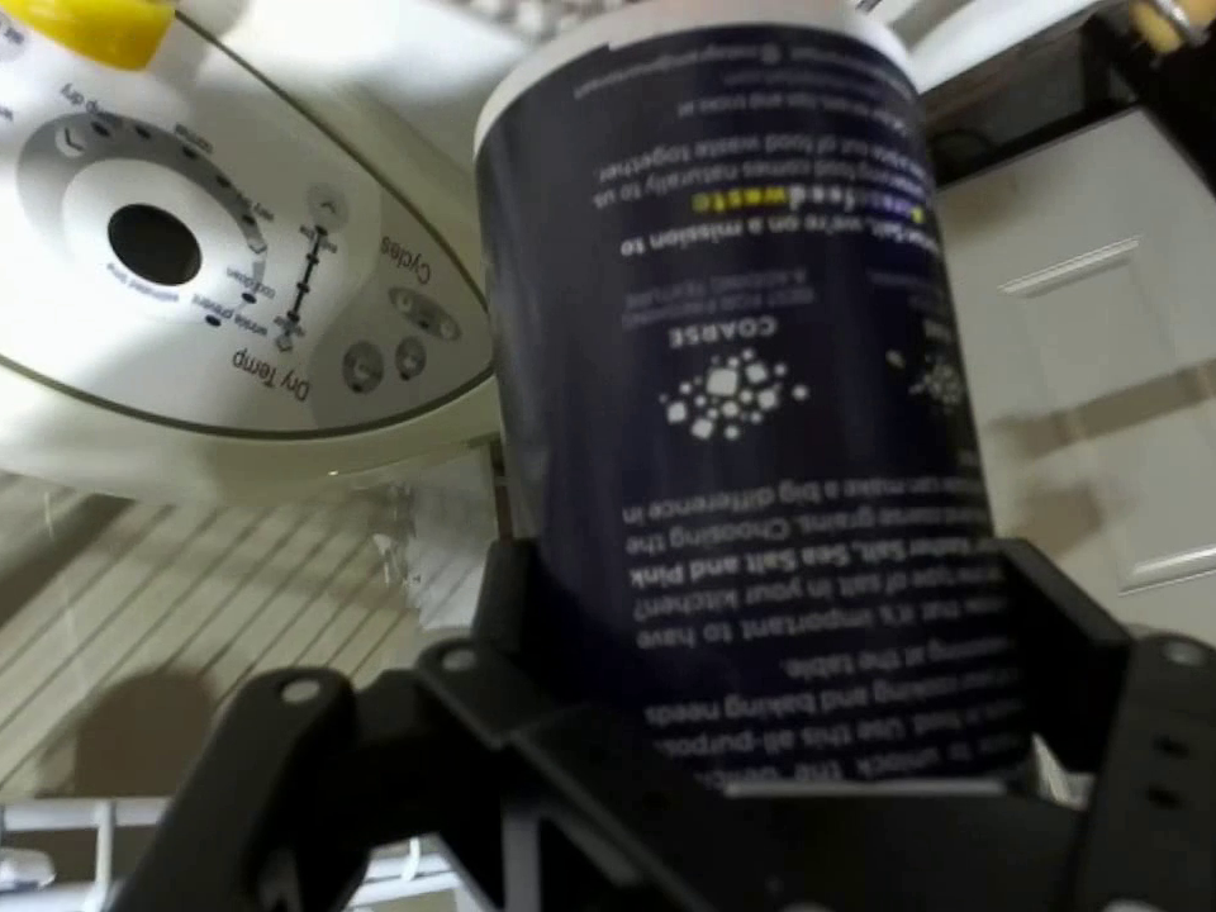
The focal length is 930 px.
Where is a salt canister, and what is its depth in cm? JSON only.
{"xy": [732, 318], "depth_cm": 13.2}
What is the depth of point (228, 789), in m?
0.09
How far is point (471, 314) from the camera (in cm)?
45.3
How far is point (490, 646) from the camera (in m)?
0.12
